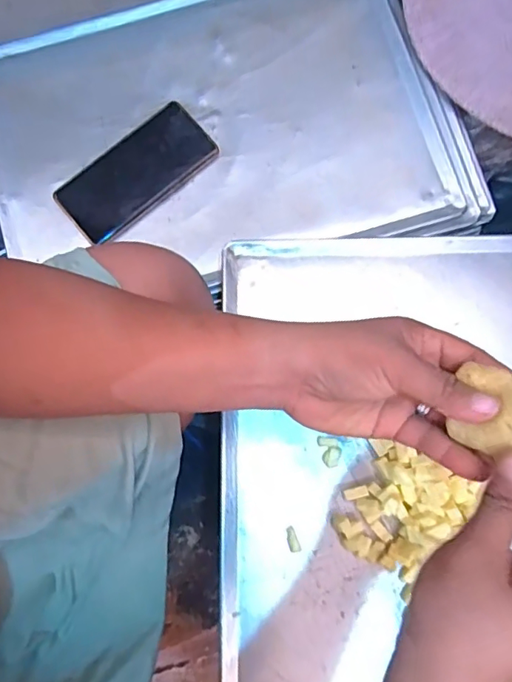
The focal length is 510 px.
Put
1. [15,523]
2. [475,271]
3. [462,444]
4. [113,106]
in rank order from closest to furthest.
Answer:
1. [462,444]
2. [15,523]
3. [475,271]
4. [113,106]

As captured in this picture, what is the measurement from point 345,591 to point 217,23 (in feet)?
1.836

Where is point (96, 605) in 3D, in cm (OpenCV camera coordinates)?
(-16.0, 26.0, 51.5)

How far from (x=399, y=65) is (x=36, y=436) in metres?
0.491

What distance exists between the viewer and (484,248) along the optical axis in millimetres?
467

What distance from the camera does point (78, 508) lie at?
487mm

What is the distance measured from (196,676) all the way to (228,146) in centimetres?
65.4

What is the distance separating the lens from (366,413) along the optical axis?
0.315 meters

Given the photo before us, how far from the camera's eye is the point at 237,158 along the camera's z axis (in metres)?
0.516

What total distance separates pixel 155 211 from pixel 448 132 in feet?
1.011

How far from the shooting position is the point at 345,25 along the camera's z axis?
521 millimetres

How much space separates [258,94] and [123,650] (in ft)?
1.814

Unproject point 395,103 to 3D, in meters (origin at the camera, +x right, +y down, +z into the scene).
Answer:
(0.142, -0.246, 0.524)

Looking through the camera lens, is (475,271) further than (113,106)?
No

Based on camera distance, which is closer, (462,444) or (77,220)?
(462,444)

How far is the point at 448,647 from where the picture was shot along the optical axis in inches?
9.34

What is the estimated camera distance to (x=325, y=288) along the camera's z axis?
47.0 centimetres

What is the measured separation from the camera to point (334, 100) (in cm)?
52.5

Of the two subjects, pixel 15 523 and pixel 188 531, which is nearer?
pixel 15 523

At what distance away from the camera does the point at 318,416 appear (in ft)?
1.018

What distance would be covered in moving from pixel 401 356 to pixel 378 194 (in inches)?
11.13

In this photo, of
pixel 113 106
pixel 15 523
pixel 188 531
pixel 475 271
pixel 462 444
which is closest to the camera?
pixel 462 444

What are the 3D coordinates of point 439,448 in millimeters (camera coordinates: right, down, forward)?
(101, 58, 299)
